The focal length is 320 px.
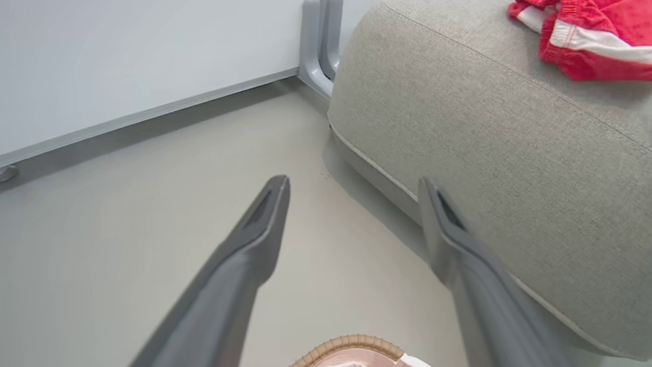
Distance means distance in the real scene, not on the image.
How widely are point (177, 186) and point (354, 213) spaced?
1.010 ft

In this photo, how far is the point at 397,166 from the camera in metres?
0.464

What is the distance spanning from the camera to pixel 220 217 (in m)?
0.534

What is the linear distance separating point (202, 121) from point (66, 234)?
307 millimetres

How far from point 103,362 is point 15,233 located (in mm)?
243

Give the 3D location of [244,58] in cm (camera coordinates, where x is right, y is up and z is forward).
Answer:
(-15.8, 24.6, 62.7)

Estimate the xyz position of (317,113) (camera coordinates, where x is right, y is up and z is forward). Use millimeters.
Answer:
(-19, 164, 744)

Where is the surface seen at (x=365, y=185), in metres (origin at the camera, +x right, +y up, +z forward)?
(0.078, -0.002, 0.623)

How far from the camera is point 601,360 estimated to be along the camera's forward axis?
454 mm

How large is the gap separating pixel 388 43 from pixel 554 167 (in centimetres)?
24.4

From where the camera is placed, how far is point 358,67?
1.479 ft

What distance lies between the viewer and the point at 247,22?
1.906 ft

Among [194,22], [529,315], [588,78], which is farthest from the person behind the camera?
[194,22]

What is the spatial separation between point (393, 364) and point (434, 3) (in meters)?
0.419

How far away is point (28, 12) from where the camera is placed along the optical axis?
0.378 m

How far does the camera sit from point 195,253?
48.9 cm

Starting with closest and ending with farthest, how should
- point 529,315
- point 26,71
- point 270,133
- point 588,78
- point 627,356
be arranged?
point 529,315
point 588,78
point 627,356
point 26,71
point 270,133

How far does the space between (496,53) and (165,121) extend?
601 millimetres

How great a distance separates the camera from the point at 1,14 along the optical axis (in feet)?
1.191

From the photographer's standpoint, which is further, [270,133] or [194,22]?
[270,133]

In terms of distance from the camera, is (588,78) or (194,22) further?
(194,22)

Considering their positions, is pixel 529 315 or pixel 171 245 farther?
pixel 171 245

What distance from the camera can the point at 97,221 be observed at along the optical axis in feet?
1.636
